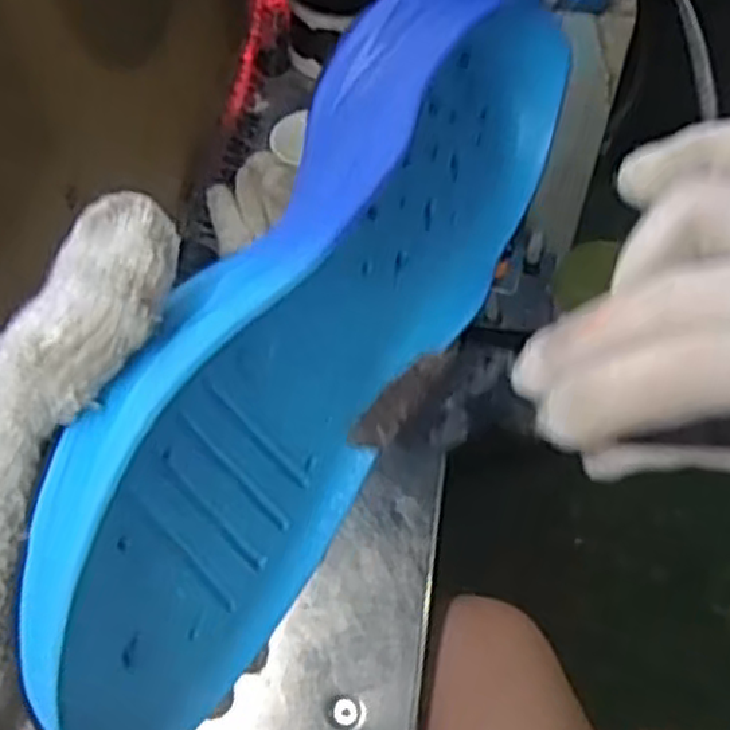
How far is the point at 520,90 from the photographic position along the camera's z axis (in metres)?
0.328

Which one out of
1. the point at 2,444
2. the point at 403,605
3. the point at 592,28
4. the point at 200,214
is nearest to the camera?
the point at 2,444

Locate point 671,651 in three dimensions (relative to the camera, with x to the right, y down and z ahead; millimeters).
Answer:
(370, 346, 1164)

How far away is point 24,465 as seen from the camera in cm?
22.6

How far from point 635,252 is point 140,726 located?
0.582 feet

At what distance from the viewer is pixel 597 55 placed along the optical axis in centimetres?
85.2

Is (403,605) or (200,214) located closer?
(403,605)

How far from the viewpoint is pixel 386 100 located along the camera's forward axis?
28.5 cm

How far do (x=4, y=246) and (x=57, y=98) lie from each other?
94 millimetres

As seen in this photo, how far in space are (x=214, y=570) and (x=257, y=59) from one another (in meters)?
0.598

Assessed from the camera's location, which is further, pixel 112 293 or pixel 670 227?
pixel 670 227

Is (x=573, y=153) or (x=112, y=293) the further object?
(x=573, y=153)

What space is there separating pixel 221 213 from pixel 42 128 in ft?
0.686

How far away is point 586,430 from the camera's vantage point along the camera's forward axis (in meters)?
0.257

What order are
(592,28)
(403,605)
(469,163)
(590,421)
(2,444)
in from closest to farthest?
(2,444) < (590,421) < (469,163) < (403,605) < (592,28)

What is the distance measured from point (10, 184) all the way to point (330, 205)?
0.240 metres

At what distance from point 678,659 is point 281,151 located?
32.33 inches

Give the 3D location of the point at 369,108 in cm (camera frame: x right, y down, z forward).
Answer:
(0.1, -7.2, 28.5)

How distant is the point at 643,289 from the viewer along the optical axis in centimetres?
25.9

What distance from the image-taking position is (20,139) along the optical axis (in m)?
0.467

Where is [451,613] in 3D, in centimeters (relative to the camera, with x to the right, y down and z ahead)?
(5.3, 15.3, 59.4)

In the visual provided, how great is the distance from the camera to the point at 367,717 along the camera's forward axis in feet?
1.655

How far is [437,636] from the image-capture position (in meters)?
0.577
